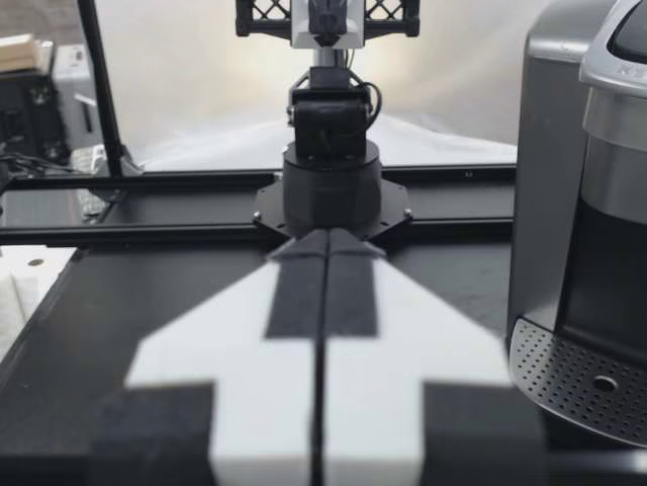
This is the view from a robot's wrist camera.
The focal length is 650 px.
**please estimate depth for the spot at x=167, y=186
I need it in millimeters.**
978 mm.

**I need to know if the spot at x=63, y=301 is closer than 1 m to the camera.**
Yes.

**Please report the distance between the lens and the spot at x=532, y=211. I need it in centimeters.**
54.0 cm.

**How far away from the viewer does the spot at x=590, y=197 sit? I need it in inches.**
16.9 in.

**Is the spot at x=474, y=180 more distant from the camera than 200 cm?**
No.

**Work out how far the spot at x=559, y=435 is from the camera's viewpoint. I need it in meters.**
0.498 m.

